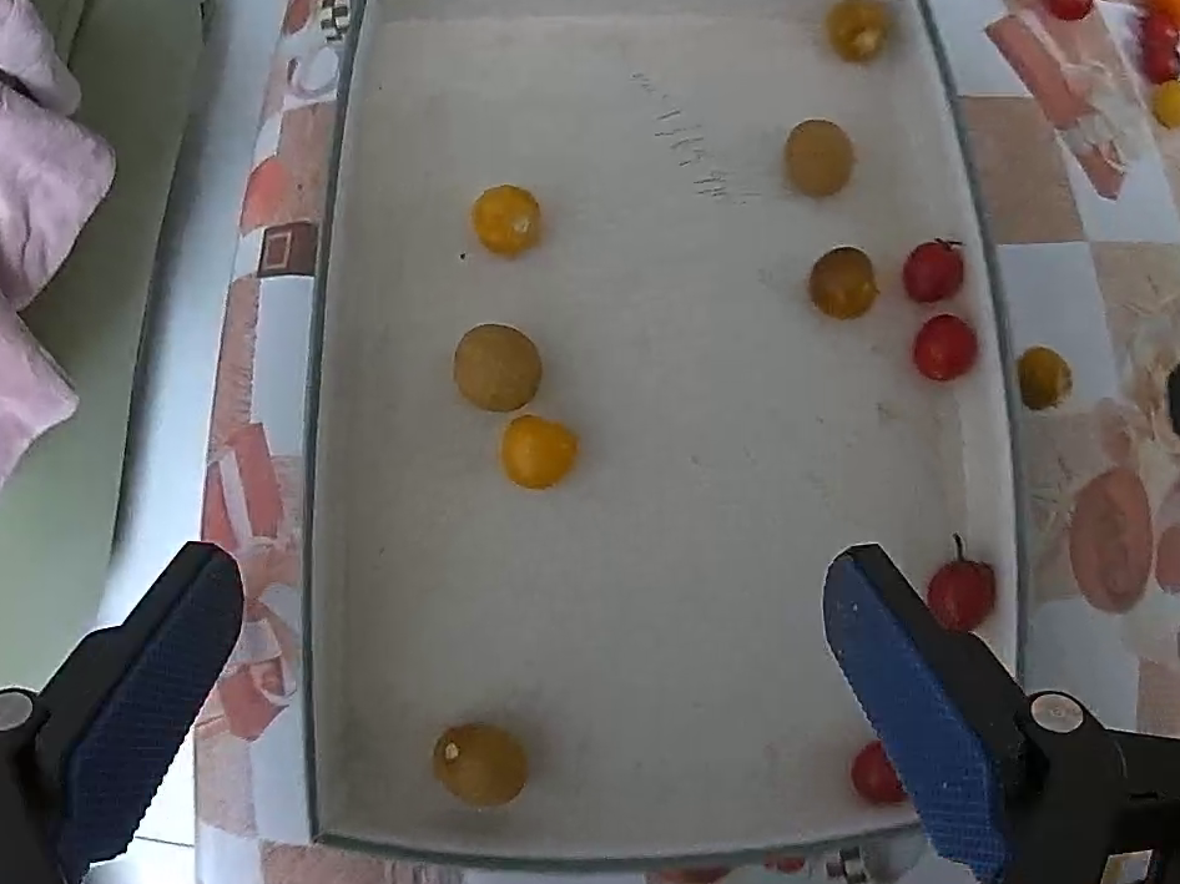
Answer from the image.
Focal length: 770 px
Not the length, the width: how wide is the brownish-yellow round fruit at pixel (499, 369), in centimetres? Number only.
2.6

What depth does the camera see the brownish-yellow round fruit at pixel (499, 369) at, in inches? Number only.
8.8

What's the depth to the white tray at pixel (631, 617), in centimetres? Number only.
22.0

